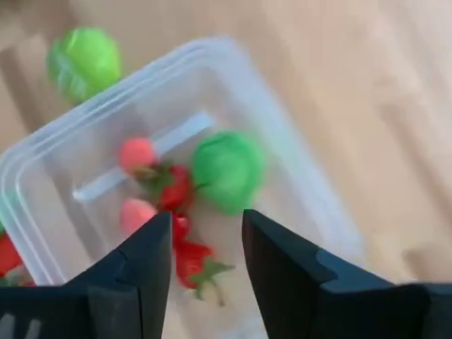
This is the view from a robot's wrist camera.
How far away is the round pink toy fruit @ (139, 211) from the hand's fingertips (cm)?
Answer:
approx. 11.0cm
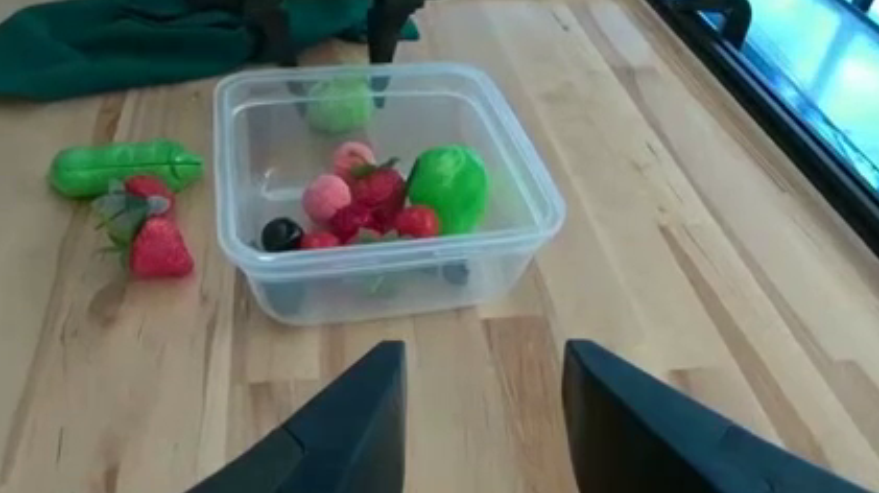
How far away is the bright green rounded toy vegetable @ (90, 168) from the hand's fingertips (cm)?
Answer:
approx. 36.8cm
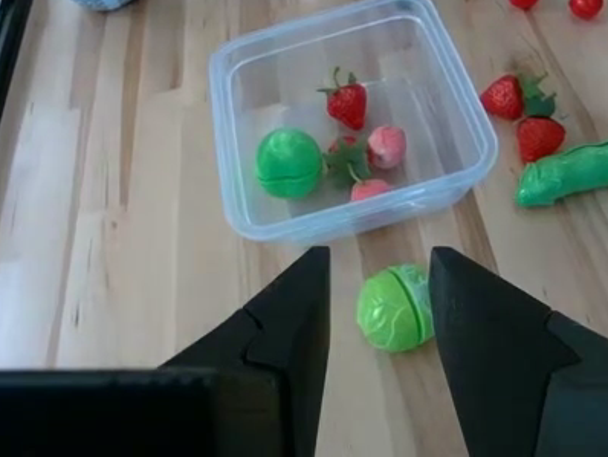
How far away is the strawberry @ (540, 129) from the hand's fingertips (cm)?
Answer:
approx. 27.0cm
